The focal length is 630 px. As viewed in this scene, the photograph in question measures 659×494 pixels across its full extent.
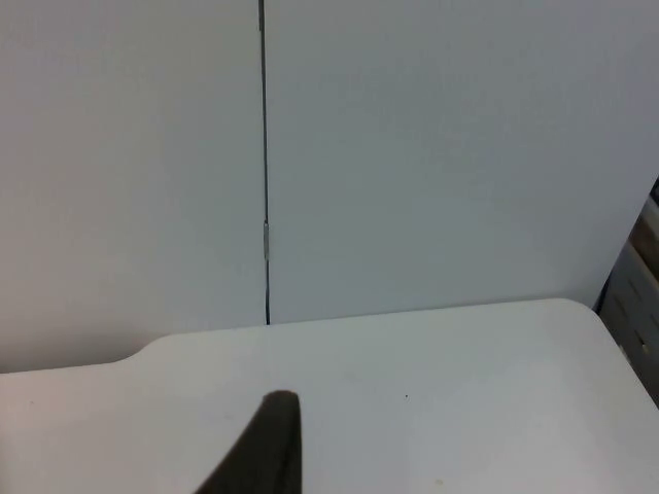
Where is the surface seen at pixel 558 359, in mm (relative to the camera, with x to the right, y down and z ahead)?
(256, 106, 703)

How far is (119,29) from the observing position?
45.5cm

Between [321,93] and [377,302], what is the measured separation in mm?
283

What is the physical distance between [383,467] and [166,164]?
339mm

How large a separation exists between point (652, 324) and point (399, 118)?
422 mm

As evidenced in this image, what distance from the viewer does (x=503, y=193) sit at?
64.1 centimetres

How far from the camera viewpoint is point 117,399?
630 millimetres

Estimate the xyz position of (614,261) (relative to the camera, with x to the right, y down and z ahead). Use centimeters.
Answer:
(34.0, -0.4, 75.4)

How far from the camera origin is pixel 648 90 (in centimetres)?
58.3

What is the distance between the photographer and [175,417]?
2.026 ft

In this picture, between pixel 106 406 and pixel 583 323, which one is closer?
pixel 106 406

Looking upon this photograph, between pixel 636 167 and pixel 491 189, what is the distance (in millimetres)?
154

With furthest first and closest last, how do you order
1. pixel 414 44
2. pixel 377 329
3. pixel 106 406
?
pixel 377 329, pixel 106 406, pixel 414 44

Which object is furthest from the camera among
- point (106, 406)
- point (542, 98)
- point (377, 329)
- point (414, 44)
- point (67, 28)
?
point (377, 329)

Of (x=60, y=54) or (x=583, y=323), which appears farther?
(x=583, y=323)

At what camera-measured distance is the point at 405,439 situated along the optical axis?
2.008 feet

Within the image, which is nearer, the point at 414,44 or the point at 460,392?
the point at 414,44

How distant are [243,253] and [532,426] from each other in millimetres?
338

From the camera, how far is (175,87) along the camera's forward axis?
1.620ft

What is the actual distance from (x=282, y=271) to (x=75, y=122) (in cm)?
25.0

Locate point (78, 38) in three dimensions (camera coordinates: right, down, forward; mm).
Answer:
(-179, -163, 454)

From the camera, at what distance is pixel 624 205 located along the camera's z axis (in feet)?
2.25

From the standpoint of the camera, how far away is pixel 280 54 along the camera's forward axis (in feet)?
1.60
